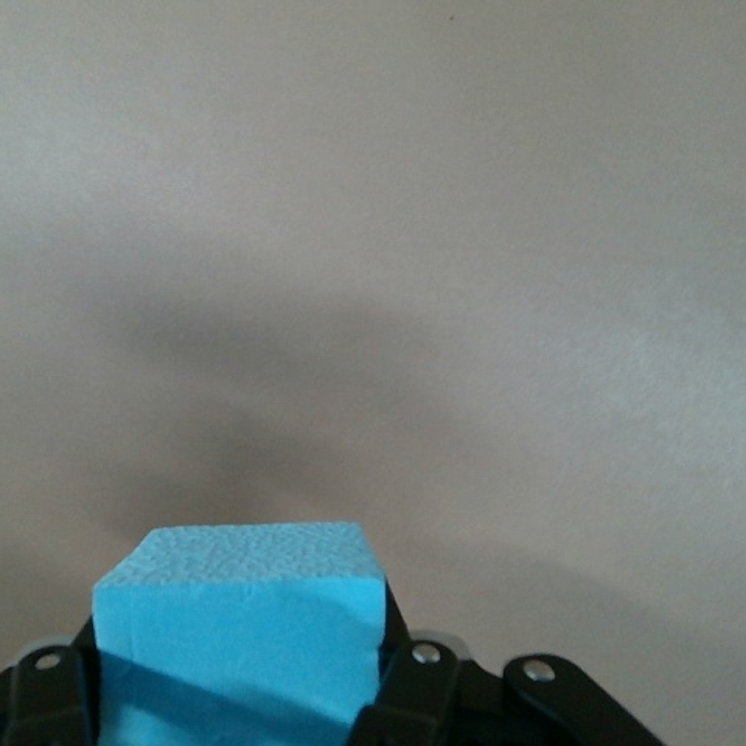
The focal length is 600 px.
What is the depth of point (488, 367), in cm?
25.9
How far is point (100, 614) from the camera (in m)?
0.115
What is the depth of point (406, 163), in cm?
26.5
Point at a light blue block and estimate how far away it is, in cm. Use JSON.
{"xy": [238, 633], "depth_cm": 11.3}
